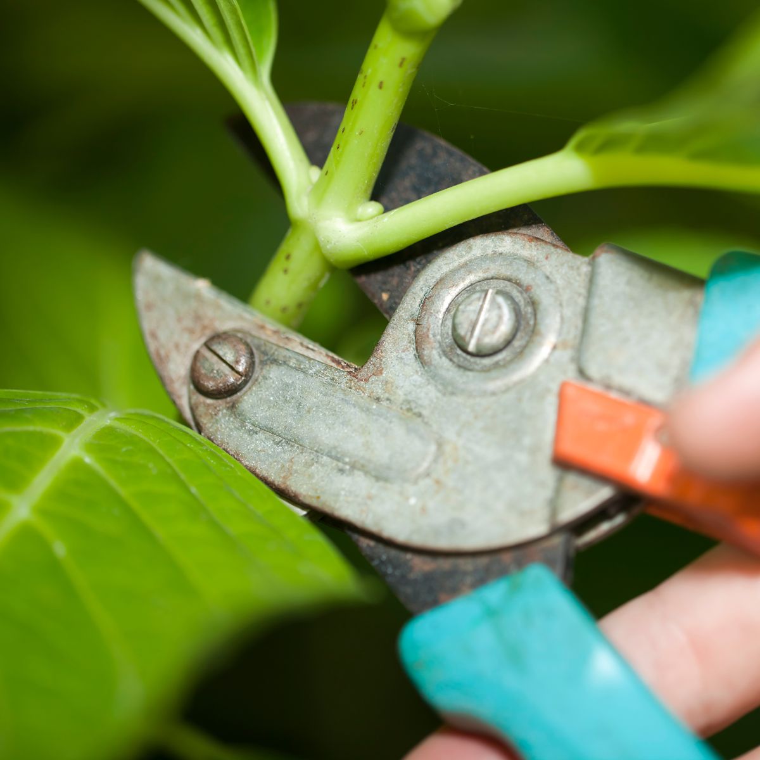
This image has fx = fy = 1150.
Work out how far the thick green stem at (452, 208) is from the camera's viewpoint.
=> 15.4 cm.
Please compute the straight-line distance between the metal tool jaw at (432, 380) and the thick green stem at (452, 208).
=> 2.3 cm.
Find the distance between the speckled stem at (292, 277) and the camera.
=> 17.2 cm.
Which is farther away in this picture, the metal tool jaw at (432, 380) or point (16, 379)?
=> Point (16, 379).
